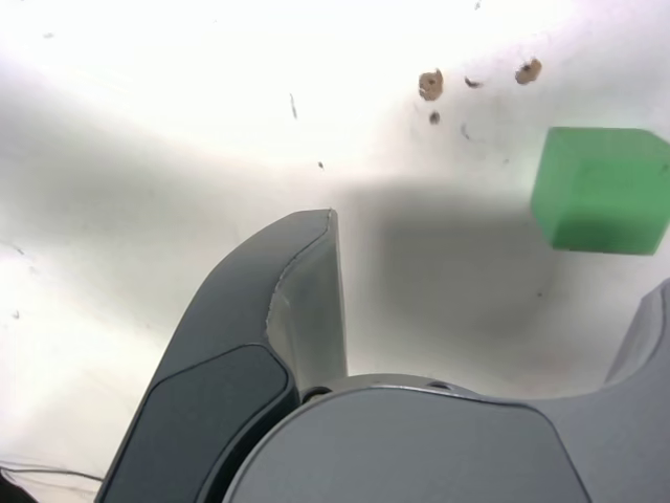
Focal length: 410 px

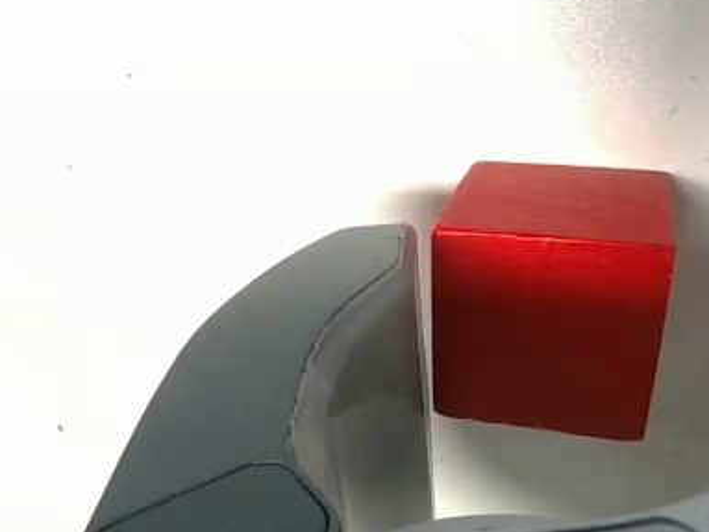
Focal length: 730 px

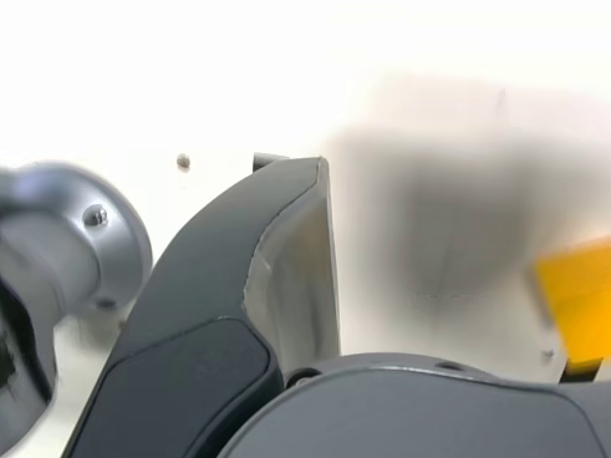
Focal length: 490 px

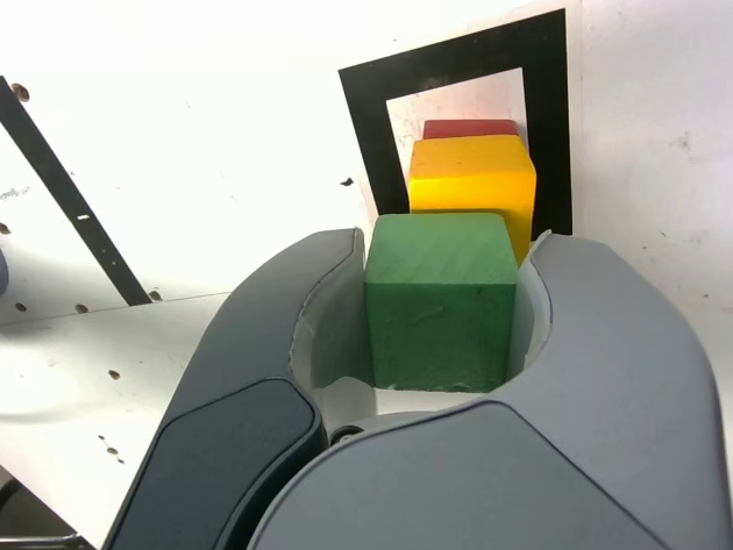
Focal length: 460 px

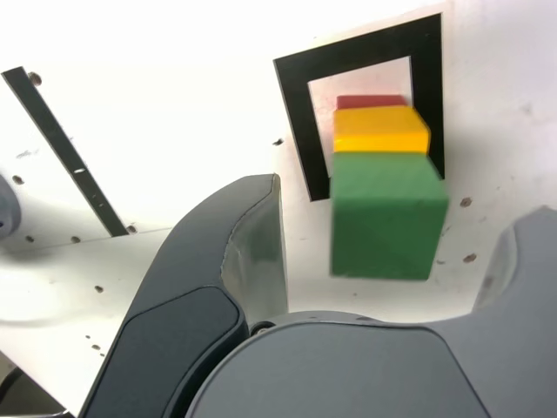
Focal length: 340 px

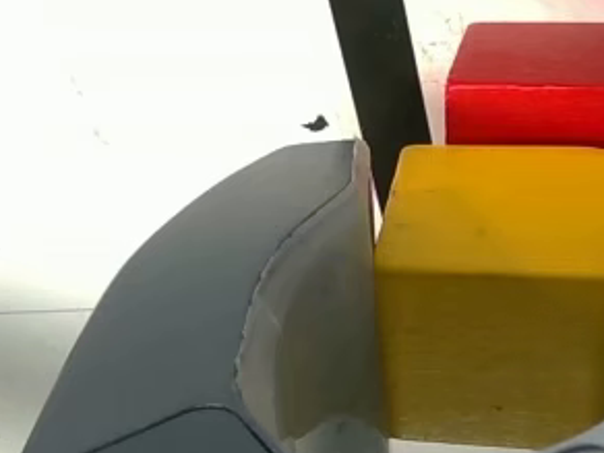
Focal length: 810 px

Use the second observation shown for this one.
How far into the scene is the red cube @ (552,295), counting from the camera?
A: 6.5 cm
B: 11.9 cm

B: 11.9 cm

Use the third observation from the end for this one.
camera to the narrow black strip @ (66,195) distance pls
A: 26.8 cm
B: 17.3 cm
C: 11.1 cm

A: 26.8 cm

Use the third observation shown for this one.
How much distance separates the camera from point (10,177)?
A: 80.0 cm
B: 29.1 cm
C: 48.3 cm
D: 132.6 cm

B: 29.1 cm

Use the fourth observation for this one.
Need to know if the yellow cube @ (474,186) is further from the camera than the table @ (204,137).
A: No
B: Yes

A: No

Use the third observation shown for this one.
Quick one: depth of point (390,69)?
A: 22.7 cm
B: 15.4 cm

A: 22.7 cm

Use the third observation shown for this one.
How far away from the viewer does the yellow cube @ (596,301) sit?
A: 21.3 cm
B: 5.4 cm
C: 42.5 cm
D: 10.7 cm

A: 21.3 cm

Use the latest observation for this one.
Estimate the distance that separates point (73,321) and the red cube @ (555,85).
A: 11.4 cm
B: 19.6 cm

B: 19.6 cm

